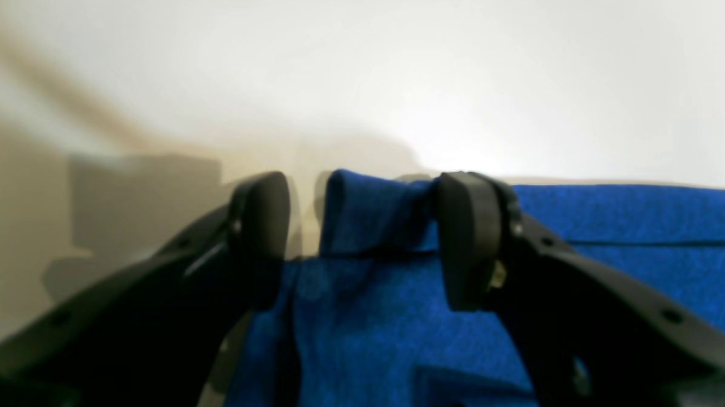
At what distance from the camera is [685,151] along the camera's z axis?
0.134 meters

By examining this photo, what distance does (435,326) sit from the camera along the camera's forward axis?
4.47 inches

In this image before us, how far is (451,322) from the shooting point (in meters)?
0.114

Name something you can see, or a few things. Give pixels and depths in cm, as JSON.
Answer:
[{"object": "t-shirt", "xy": [370, 214], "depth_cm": 10.6}]

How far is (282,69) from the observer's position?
0.117 m

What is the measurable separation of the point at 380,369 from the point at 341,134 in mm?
85

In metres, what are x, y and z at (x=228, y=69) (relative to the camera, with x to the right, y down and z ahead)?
(-0.046, -0.046, 0.114)

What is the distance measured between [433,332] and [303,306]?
4.6cm

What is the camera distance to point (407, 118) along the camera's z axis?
4.87 inches

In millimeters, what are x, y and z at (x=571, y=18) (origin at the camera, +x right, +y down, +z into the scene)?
(79, -70, 123)

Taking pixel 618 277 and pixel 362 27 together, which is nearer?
pixel 618 277

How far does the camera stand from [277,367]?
0.356ft

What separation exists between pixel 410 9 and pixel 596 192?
3.88 inches

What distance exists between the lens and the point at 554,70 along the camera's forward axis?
4.94 inches

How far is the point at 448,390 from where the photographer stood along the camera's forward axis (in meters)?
0.117

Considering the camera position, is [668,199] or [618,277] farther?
[668,199]

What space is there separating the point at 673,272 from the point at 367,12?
0.506ft
